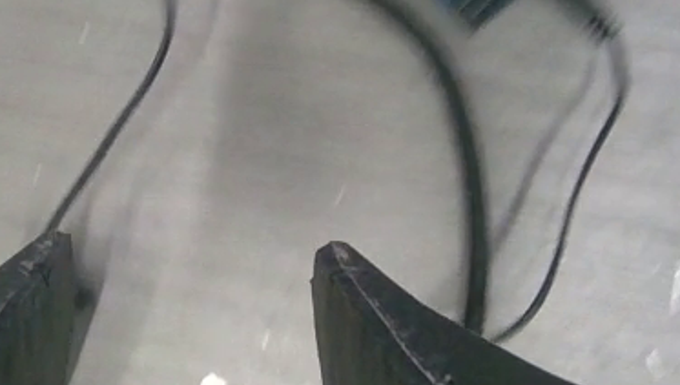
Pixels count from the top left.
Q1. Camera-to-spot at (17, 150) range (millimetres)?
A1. 265 mm

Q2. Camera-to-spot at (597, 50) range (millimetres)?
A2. 250 mm

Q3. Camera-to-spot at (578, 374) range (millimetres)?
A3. 266 mm

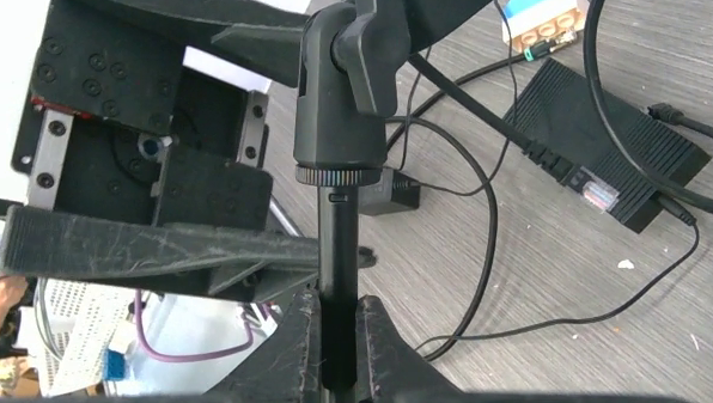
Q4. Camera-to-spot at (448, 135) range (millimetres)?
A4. 507 mm

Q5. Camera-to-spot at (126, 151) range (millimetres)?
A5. 211 mm

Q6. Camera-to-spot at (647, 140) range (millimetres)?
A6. 345 mm

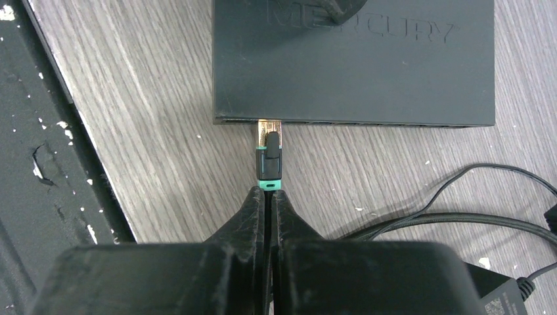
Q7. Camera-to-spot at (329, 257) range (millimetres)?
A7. 33 mm

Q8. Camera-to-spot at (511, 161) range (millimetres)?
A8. 198 mm

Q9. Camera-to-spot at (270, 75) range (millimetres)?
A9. 129 mm

